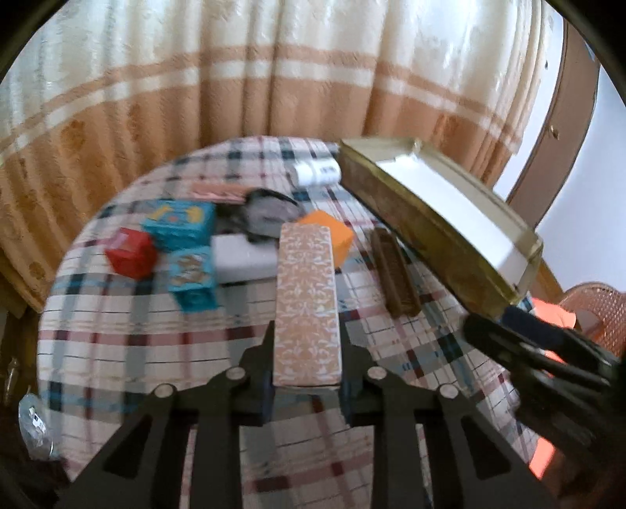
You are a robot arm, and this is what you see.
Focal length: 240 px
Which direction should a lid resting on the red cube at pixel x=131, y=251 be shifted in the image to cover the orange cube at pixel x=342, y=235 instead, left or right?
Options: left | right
right
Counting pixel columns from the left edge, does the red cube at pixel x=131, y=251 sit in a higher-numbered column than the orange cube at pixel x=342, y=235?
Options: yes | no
no
